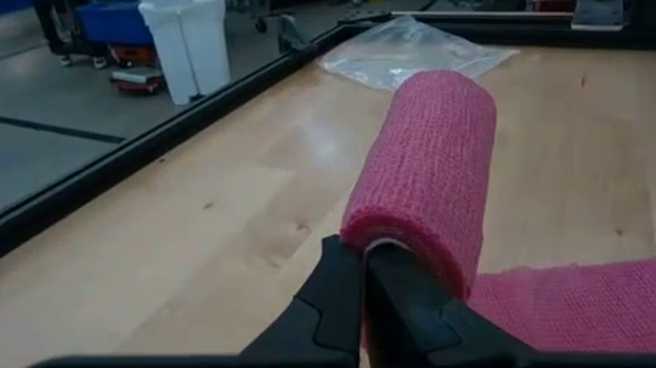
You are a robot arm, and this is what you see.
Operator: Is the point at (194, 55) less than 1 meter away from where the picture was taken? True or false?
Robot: false
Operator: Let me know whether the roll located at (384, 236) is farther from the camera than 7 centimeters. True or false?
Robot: true
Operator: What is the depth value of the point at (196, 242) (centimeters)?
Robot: roughly 27.9 centimeters
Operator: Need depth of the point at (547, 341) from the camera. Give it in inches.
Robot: roughly 7.6 inches
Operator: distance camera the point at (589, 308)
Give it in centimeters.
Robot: roughly 20.7 centimeters
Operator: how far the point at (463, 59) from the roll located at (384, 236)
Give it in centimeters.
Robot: roughly 45.7 centimeters
